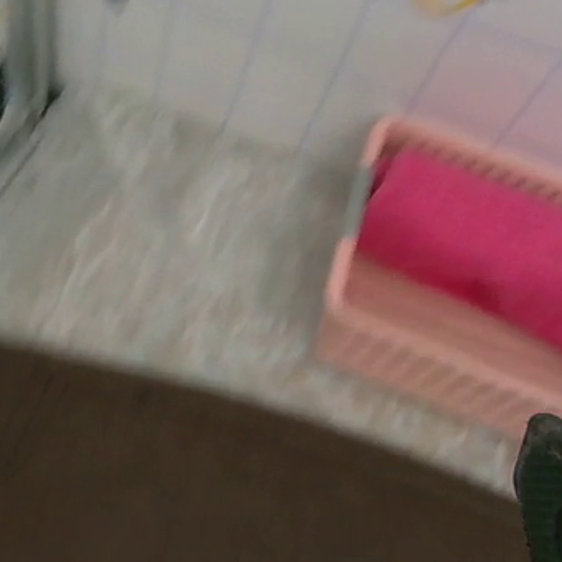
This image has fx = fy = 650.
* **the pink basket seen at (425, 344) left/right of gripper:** right
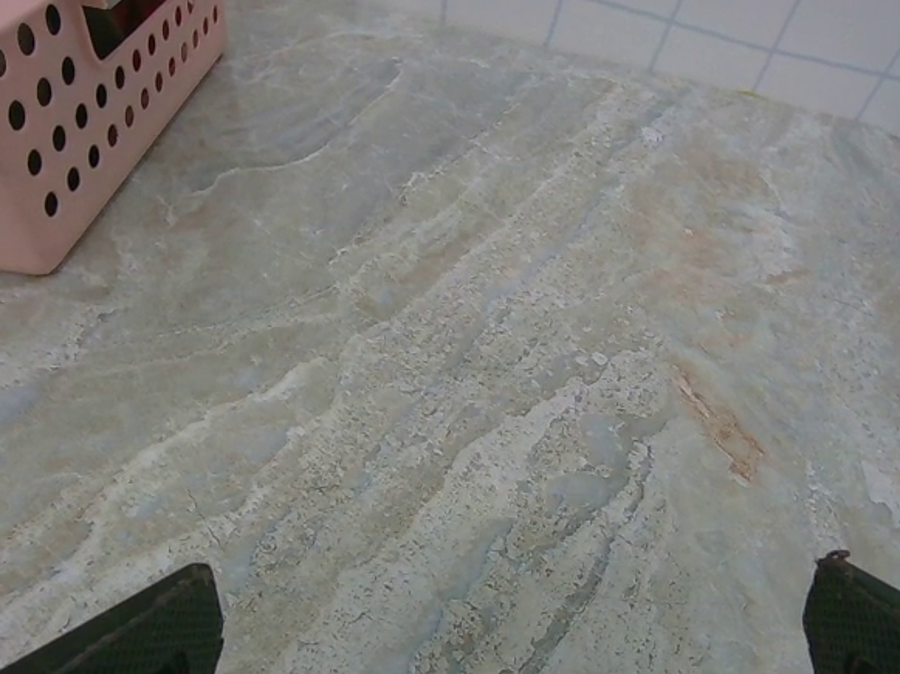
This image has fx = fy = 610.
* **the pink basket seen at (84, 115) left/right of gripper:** left
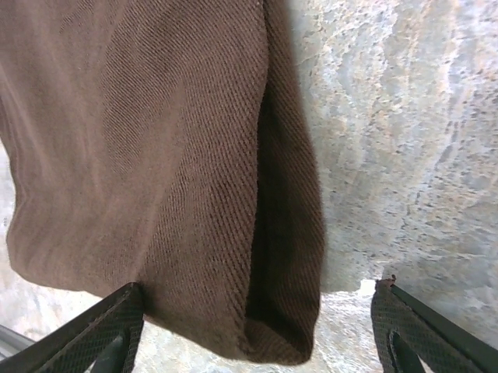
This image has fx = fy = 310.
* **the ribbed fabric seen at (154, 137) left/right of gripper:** left
